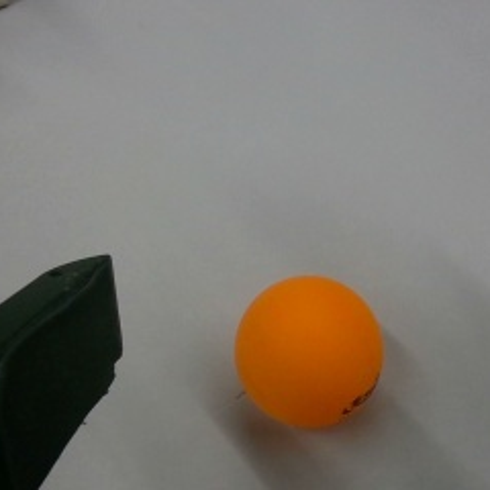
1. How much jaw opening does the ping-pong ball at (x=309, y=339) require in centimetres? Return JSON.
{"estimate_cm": 3.7}
